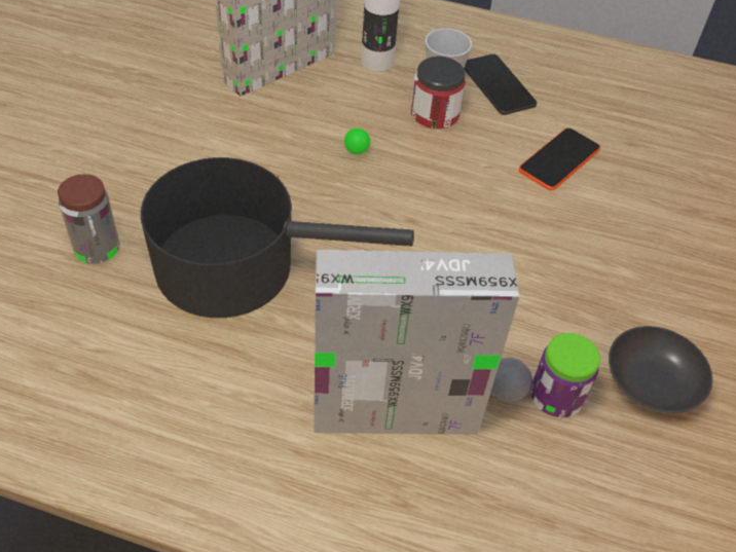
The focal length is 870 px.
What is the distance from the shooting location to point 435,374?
0.982 m

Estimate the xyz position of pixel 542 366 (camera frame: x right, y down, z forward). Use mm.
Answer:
(214, 111, 1070)

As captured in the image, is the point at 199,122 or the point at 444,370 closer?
the point at 444,370

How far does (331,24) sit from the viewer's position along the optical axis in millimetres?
1521

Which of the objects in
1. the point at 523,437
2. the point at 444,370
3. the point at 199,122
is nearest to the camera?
the point at 444,370

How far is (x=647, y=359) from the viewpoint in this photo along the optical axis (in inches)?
46.19

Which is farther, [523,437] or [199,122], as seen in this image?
[199,122]

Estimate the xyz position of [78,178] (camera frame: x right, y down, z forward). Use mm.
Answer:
(-390, -132, 1169)

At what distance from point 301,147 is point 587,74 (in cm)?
55.5

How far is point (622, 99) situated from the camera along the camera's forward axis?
1.537 metres

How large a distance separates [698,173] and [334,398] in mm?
774

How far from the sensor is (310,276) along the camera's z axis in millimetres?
1240

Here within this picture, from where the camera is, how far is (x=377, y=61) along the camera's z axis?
5.037 ft

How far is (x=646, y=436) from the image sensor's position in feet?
3.613

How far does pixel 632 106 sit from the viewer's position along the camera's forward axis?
1526 millimetres

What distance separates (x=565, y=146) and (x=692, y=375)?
0.460 metres

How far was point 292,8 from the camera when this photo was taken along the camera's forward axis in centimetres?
143.5

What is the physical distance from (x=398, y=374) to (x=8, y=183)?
0.723 metres

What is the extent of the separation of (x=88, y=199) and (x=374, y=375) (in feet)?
1.515

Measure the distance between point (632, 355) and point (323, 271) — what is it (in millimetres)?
509

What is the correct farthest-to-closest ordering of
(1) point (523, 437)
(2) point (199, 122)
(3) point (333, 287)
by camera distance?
(2) point (199, 122)
(1) point (523, 437)
(3) point (333, 287)

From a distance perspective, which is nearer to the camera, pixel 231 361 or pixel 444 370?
pixel 444 370

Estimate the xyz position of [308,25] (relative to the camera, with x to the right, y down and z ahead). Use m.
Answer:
(-0.101, -0.429, 1.485)
